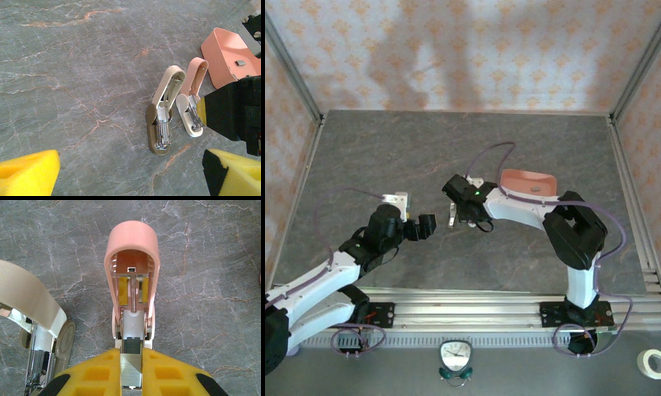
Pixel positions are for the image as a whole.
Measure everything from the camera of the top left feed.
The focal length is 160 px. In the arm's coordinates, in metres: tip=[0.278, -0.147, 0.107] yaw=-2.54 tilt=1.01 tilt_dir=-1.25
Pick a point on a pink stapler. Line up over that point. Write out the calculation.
Pink stapler: at (191, 95)
Going straight down, the gripper lands at: (95, 170)
Error right in the image ≈ 0.132 m
Error up in the image ≈ 0.106 m
Image right, in the arm's axes = (cos(yaw), sin(yaw)) = (cos(-2.54), sin(-2.54)) = (-0.824, -0.566)
Image up, in the arm's axes = (-sin(yaw), cos(yaw)) = (0.566, -0.824)
Move = error right × image right + error up × image up = 0.132 × (-0.824, -0.566) + 0.106 × (0.566, -0.824) = (-0.049, -0.162) m
Goal = tip + move = (0.278, -0.147) + (-0.049, -0.162) = (0.229, -0.309) m
Length of the move = √((-0.049)² + (-0.162)²) = 0.169 m
Lined up already (within 0.02 m)? 0.169 ≥ 0.02, so no
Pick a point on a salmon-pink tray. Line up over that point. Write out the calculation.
Salmon-pink tray: at (228, 51)
Going straight down, the gripper lands at: (95, 170)
Error right in the image ≈ 0.291 m
Error up in the image ≈ 0.268 m
Image right, in the arm's axes = (cos(yaw), sin(yaw)) = (cos(-2.54), sin(-2.54)) = (-0.824, -0.566)
Image up, in the arm's axes = (-sin(yaw), cos(yaw)) = (0.566, -0.824)
Move = error right × image right + error up × image up = 0.291 × (-0.824, -0.566) + 0.268 × (0.566, -0.824) = (-0.088, -0.386) m
Goal = tip + move = (0.278, -0.147) + (-0.088, -0.386) = (0.190, -0.533) m
Length of the move = √((-0.088)² + (-0.386)²) = 0.396 m
Lined up already (within 0.02 m)? 0.396 ≥ 0.02, so no
